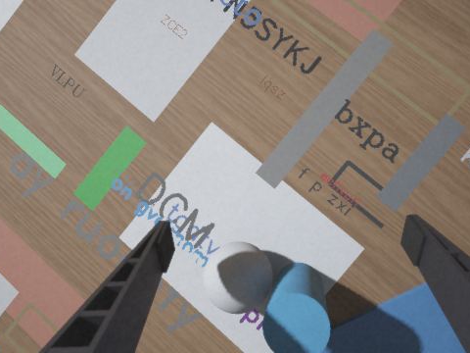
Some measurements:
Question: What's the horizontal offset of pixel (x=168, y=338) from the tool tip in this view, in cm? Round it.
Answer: Left 8 cm.

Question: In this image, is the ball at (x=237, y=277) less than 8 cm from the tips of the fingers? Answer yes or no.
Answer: Yes.

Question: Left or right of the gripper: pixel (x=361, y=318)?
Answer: Right.

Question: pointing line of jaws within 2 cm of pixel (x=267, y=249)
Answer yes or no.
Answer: No.

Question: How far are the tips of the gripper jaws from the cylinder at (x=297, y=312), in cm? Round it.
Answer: 4 cm.

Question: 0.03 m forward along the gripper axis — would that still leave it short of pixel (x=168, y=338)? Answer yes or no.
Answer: No.

